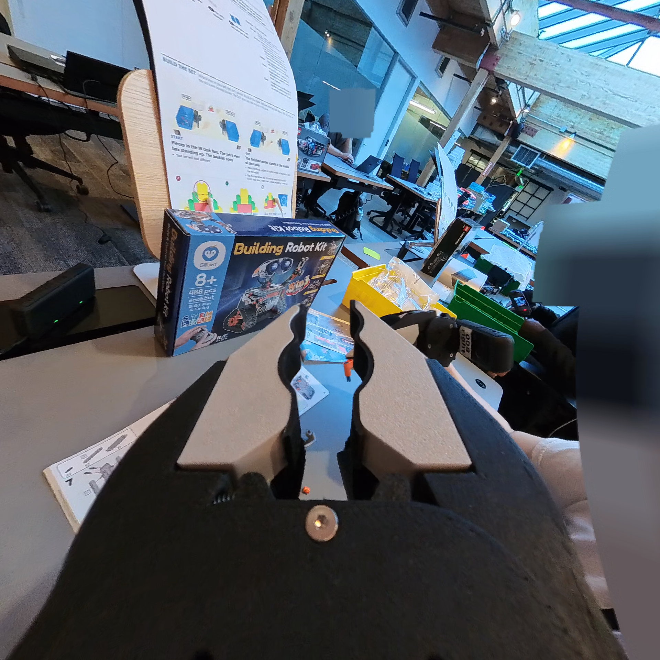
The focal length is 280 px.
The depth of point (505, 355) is 29.8 cm.
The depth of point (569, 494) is 37.9 cm.
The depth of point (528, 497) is 5.7 cm.
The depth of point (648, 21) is 389.1 cm.
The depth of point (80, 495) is 28.6 cm.
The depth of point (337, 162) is 283.7 cm.
